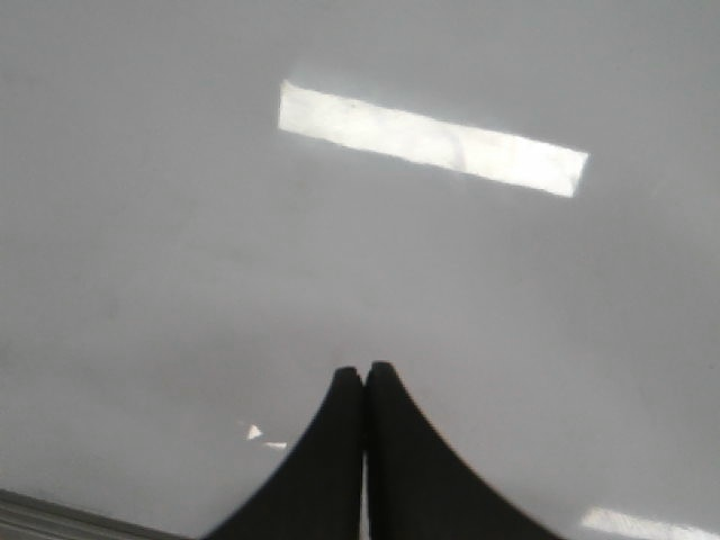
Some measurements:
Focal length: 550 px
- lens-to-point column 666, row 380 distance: 19.1 cm
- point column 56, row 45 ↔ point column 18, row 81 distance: 1.9 cm
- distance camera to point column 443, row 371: 18.9 cm
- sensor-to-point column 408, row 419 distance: 9.1 cm
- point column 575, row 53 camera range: 21.9 cm
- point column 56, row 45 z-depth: 21.0 cm
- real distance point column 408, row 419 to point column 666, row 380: 14.0 cm
